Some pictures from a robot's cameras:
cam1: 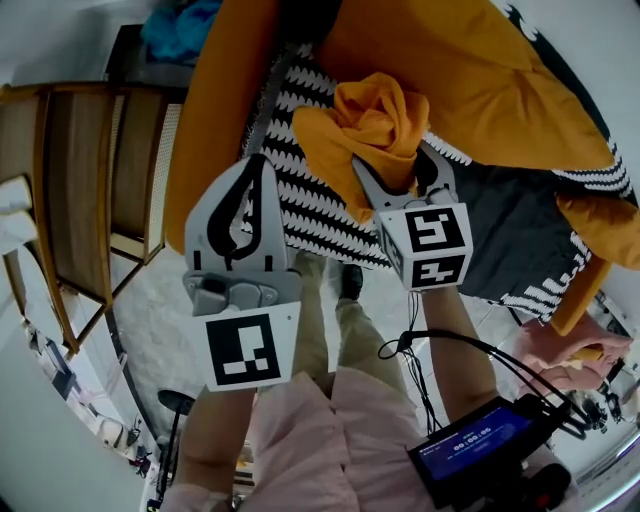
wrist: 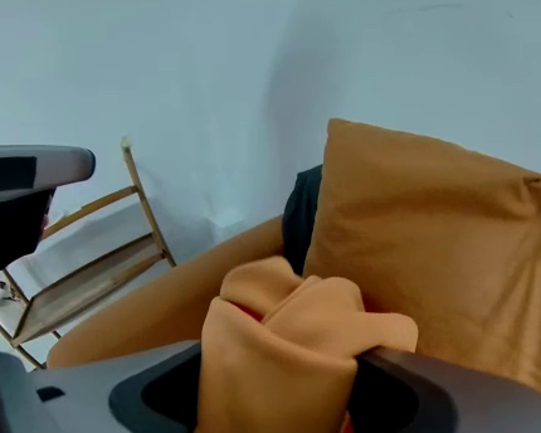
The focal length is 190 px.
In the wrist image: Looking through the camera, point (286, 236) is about 385 millimetres away.
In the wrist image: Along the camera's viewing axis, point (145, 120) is 675 millimetres out.
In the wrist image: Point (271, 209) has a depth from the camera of 606 millimetres.
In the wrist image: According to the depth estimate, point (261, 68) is 431 millimetres from the camera.
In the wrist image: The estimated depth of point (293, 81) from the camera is 381 millimetres.
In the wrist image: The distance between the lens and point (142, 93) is 635 millimetres.
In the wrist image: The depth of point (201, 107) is 716 millimetres.
